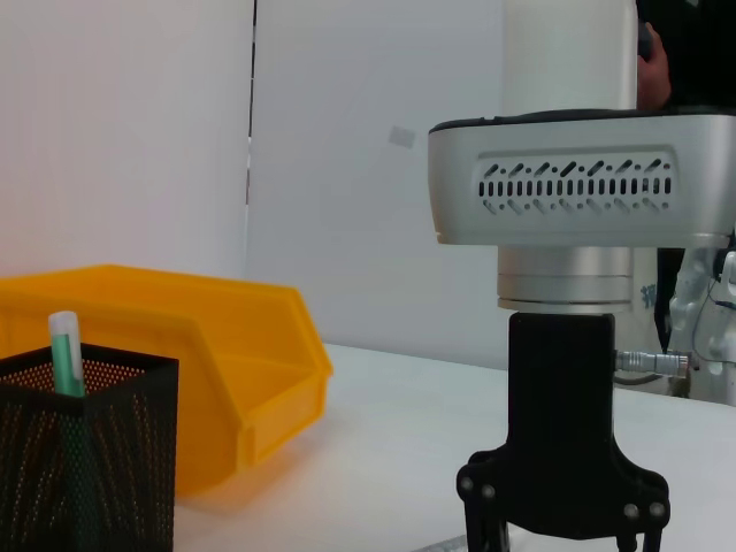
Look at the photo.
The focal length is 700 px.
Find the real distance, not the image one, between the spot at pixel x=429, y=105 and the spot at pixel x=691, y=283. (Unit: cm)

About 151 centimeters.

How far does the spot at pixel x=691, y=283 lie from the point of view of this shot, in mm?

About 2023 millimeters.

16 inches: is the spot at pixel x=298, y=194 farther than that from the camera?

Yes.

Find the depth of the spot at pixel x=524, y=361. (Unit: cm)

About 25 centimeters.

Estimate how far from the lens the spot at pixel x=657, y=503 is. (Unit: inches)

About 10 inches.

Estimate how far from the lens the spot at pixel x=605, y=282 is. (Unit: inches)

About 10 inches.

